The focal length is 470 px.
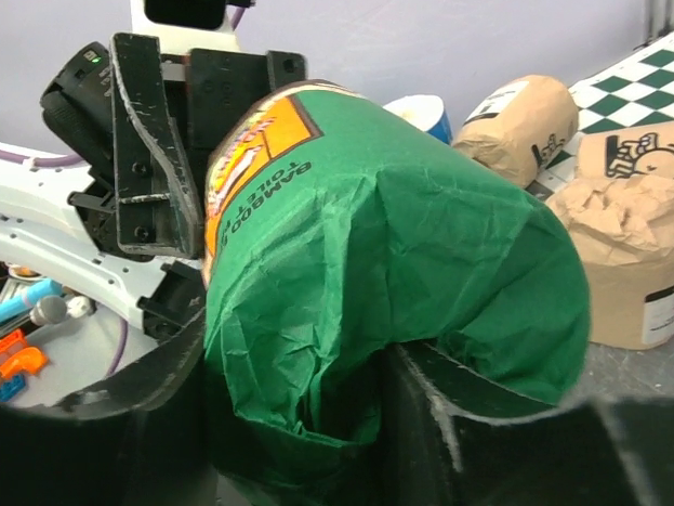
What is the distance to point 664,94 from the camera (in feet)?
2.030

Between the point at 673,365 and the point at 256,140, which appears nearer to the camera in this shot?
the point at 256,140

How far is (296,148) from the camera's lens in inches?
4.41

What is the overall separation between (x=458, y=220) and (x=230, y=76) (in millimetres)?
175

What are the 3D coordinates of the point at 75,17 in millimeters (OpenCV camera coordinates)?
(-333, -299, 568)

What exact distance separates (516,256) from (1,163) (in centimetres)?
44.2

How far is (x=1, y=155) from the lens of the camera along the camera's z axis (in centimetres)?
38.8

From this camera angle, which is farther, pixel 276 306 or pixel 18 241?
pixel 18 241

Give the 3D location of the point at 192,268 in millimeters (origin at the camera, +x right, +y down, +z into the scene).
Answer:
(-155, 16, 488)

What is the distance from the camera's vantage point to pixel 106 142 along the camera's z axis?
29.1 cm

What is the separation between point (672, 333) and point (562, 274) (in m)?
0.371

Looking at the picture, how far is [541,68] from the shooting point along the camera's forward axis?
0.769 metres

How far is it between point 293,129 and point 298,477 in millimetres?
83

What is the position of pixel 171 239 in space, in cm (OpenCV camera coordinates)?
(-7.0, -0.5, 19.2)

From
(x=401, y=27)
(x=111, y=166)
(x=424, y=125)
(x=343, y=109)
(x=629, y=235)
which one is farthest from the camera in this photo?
(x=401, y=27)

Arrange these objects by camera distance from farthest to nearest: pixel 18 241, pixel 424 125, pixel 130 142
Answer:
pixel 424 125, pixel 18 241, pixel 130 142

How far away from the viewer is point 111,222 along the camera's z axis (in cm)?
34.2

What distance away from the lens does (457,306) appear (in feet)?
0.322

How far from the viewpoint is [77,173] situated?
1.211 ft

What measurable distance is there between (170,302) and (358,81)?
447 mm

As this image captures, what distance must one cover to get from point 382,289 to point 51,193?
368mm

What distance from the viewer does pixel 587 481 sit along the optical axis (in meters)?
0.031

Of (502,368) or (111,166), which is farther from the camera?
(111,166)
